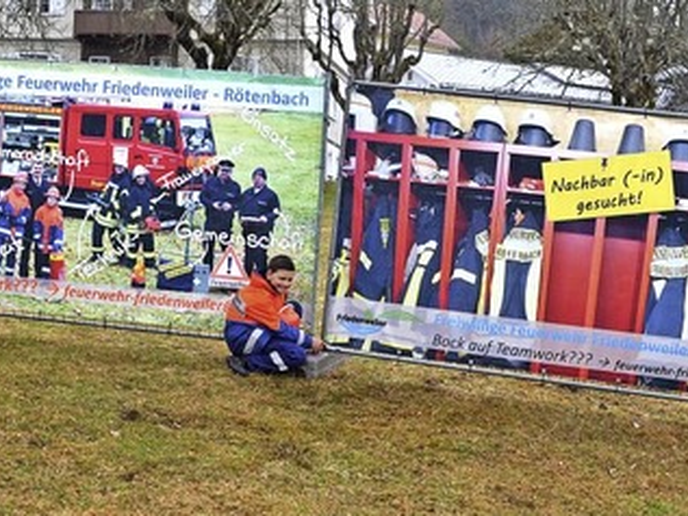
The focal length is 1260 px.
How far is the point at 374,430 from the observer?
7.17 m

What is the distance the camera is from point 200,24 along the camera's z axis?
30282mm

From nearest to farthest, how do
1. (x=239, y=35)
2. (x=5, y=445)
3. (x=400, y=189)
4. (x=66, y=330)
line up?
(x=5, y=445) < (x=400, y=189) < (x=66, y=330) < (x=239, y=35)

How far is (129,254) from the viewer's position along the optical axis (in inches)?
338

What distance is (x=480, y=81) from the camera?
2205 inches

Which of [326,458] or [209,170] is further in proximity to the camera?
[209,170]

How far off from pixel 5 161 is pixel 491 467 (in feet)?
13.6

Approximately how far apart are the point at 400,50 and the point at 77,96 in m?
25.5

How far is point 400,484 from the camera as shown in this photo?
6193 mm

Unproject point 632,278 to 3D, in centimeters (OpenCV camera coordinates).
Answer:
(172, 12, 744)

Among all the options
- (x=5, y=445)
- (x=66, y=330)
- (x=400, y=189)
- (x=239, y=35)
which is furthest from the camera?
(x=239, y=35)

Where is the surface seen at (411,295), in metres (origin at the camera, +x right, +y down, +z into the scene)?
(0.42, 0.24, 7.82)

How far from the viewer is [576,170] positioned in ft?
24.2

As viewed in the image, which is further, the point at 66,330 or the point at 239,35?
the point at 239,35

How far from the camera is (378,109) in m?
7.72

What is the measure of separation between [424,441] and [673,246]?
1.89 metres

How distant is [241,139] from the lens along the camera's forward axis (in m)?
8.18

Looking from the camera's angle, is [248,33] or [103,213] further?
[248,33]

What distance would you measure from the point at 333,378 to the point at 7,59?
3.09m

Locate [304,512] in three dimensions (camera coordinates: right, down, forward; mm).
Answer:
(-175, 1147, 5658)

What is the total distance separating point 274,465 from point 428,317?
1.81m

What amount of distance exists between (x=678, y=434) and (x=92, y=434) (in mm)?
3571

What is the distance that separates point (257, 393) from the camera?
784 cm
